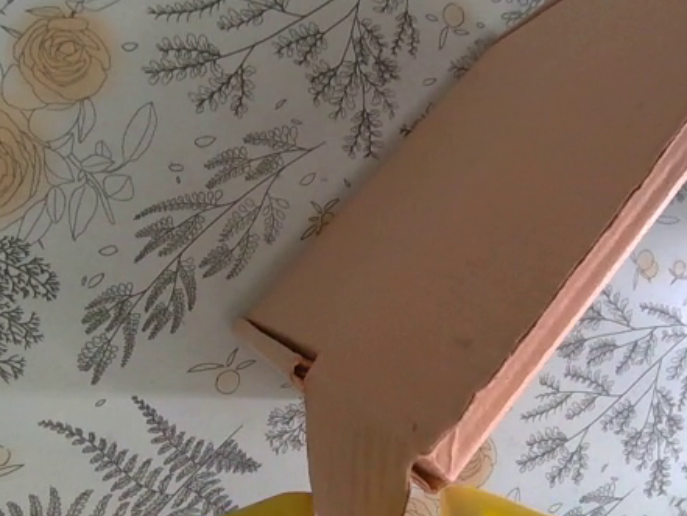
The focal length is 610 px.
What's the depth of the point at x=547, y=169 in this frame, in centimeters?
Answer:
12.1 centimeters
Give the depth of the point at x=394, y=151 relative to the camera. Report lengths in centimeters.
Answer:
22.8 centimeters
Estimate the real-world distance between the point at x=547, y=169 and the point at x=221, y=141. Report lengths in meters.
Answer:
0.123 meters
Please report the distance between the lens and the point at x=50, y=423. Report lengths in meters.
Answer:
0.192 meters
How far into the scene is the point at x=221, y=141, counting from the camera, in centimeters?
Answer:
21.0 centimeters
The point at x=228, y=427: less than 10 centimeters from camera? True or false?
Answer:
False
